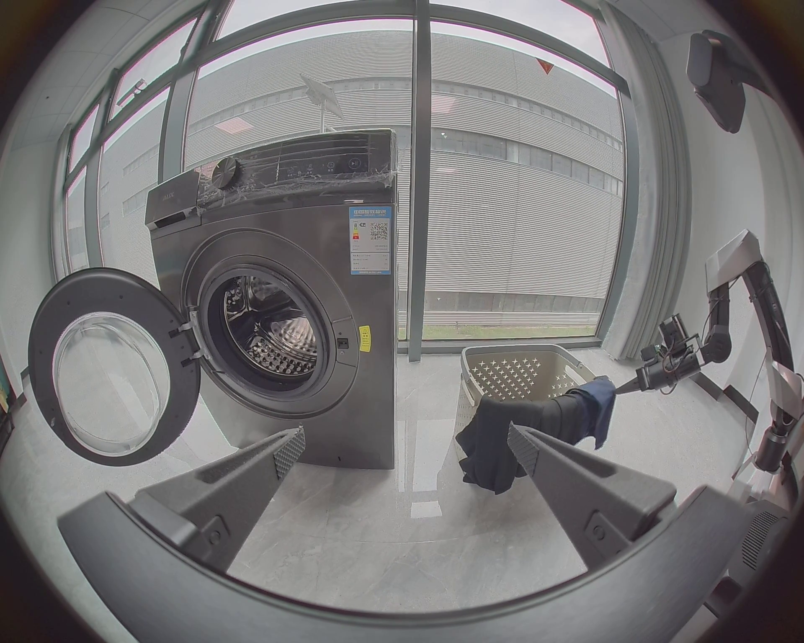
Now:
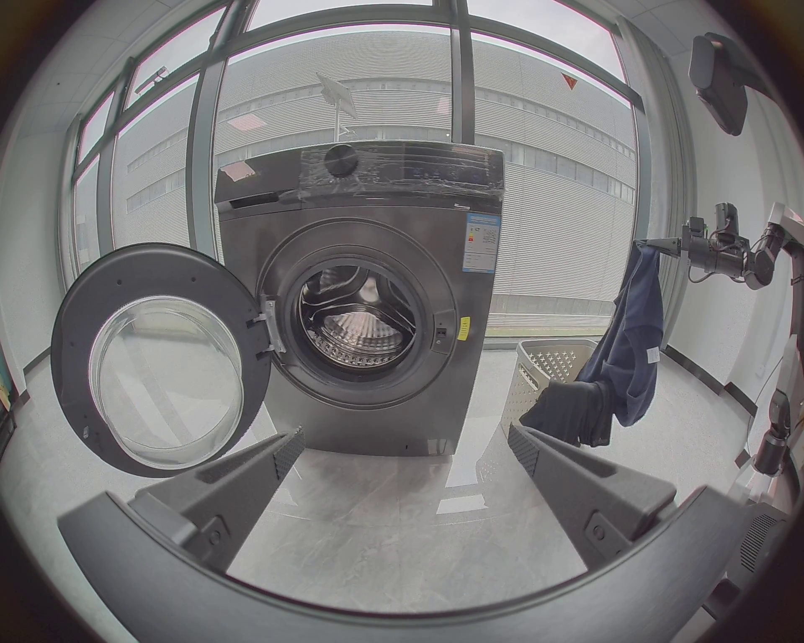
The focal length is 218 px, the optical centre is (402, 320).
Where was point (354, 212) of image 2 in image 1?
[241, 222]
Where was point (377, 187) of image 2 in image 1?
[256, 195]
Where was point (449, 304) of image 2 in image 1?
[346, 312]
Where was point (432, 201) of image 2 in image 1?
[309, 200]
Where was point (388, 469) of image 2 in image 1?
[325, 478]
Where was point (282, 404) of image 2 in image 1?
[220, 408]
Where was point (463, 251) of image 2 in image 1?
[349, 251]
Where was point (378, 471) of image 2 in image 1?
[314, 479]
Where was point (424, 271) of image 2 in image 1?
[313, 277]
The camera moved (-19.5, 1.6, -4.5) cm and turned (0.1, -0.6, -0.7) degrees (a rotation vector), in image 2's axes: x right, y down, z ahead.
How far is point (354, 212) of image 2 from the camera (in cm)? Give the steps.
Match in image 1: (241, 222)
Lens distortion: too large to triangulate
Depth by eye ≈ 36.0 cm
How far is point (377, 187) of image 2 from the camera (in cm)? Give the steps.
Match in image 1: (256, 195)
Lens distortion: too large to triangulate
Depth by eye ≈ 33.8 cm
